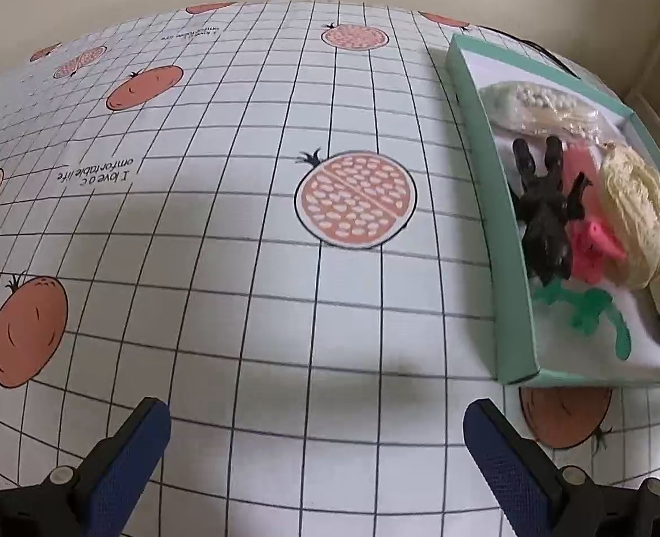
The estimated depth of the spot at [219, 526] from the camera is 103 mm.
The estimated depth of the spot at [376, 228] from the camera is 173 mm.
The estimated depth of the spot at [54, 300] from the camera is 144 mm.
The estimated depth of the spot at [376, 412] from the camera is 130 mm.
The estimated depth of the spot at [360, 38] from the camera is 283 mm.
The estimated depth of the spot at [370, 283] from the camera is 158 mm.
